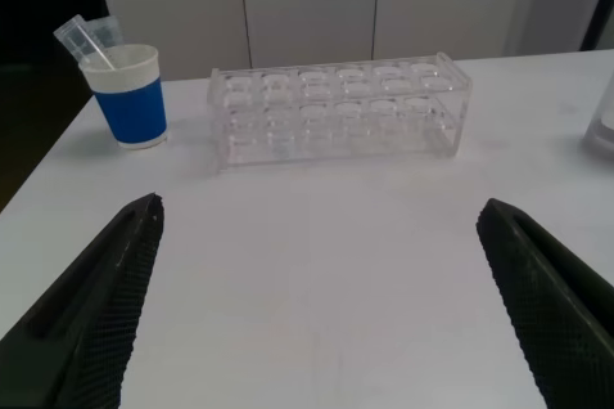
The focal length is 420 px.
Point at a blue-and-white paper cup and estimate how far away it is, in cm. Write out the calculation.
Location: (125, 86)
Endpoints: (117, 47), (130, 147)
Size in pixels = √((130 − 117)² + (147 − 47)²) = 101 px
True size ≈ 10.6 cm
Distance from the camera = focal length × true size / size in pixels = 420 × 10.6 / 101 = 44.1 cm
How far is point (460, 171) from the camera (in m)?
0.389
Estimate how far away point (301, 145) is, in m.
0.411
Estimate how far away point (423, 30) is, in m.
1.199
